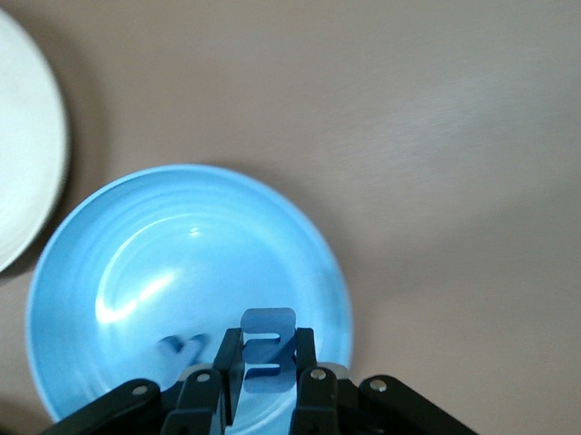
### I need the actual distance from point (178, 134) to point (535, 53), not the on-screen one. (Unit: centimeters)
23.7 centimeters

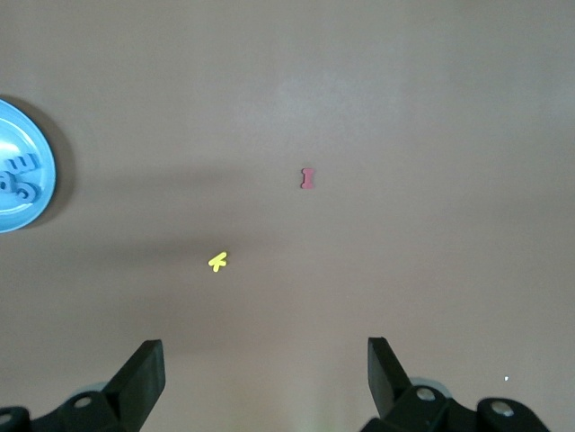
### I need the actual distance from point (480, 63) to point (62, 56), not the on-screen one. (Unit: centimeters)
62.6 centimeters

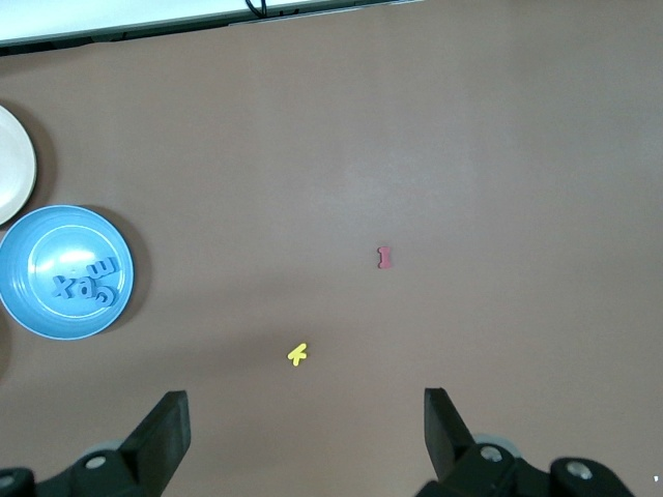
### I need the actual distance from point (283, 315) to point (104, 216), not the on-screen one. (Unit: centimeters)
30.9 centimeters

